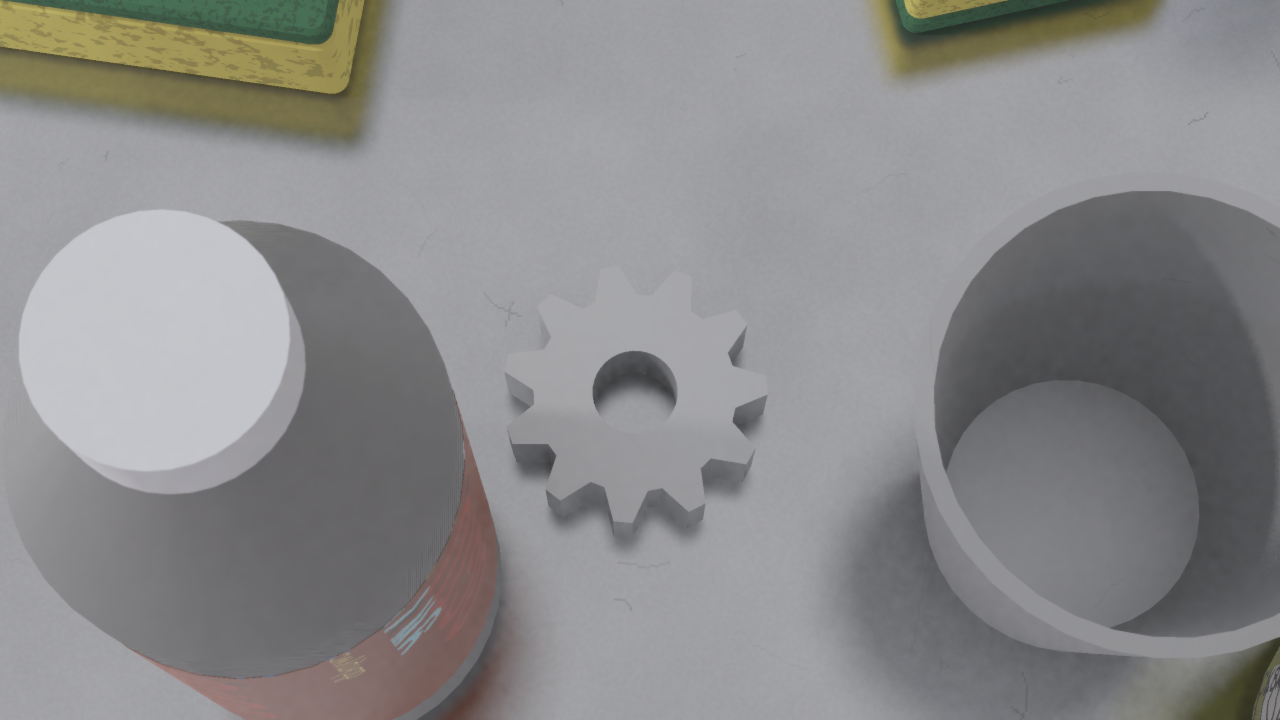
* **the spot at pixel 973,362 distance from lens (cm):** 39.1
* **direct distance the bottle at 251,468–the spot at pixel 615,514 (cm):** 13.8
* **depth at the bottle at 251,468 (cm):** 27.6
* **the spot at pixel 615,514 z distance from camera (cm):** 40.6
